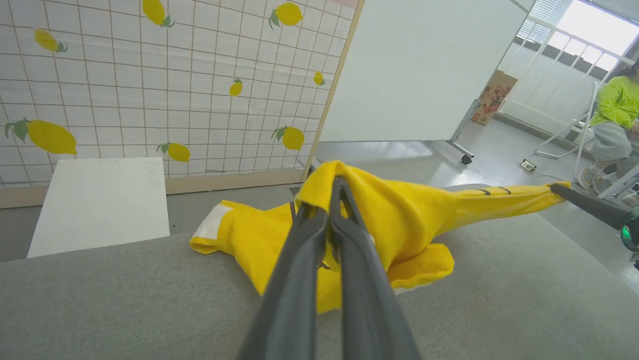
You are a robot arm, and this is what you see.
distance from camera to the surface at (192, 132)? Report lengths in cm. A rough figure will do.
69 centimeters or so.
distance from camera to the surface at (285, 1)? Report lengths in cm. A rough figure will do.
59 centimeters or so.
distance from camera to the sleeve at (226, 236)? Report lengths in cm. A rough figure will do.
30 centimeters or so.
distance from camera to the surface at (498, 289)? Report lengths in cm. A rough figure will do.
36 centimeters or so.
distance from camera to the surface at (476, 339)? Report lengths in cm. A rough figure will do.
29 centimeters or so.
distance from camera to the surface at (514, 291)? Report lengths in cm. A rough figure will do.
36 centimeters or so.
